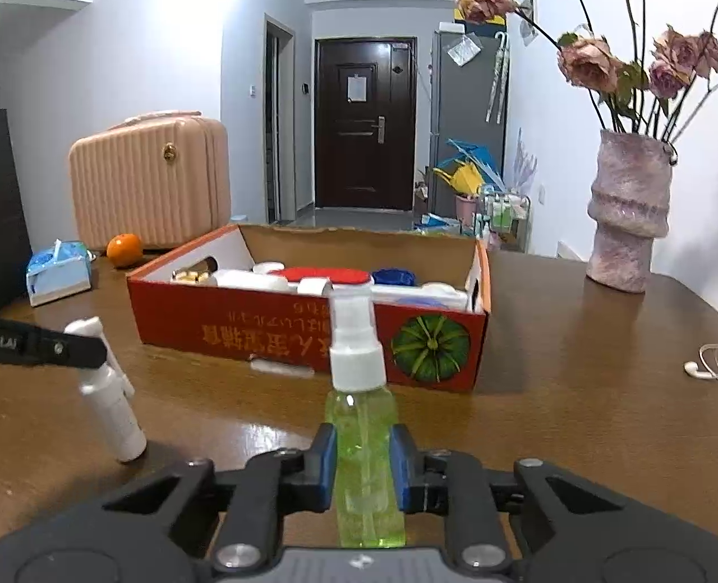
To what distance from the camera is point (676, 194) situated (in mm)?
649

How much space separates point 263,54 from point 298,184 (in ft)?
5.262

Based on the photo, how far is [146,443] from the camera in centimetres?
25.0

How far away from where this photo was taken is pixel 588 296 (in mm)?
517

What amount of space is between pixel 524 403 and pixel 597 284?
14.64 inches

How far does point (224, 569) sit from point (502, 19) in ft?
11.344

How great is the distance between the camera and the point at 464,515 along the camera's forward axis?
0.066 meters

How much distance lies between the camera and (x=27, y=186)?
118.55 inches

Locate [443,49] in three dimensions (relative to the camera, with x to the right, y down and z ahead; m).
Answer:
(0.604, -1.799, 2.656)

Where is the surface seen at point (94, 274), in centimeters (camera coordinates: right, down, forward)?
(-44.2, -3.9, 59.7)

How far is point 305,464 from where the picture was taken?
0.098 metres

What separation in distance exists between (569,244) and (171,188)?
1.322 m

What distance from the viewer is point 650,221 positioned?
1.599ft

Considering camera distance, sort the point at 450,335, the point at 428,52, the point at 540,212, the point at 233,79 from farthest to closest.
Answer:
1. the point at 428,52
2. the point at 233,79
3. the point at 540,212
4. the point at 450,335

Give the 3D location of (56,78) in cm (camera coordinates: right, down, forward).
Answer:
(-265.8, -197.9, 260.3)

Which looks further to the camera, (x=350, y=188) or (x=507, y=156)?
(x=350, y=188)

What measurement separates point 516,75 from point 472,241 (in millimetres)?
2473

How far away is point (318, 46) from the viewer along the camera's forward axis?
4301 millimetres

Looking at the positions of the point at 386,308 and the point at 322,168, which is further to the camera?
the point at 322,168

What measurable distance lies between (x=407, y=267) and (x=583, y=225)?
1.045 m

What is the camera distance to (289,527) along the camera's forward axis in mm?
195

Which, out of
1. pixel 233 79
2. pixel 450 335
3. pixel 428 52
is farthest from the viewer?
pixel 428 52

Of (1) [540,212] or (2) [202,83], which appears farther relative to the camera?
(2) [202,83]
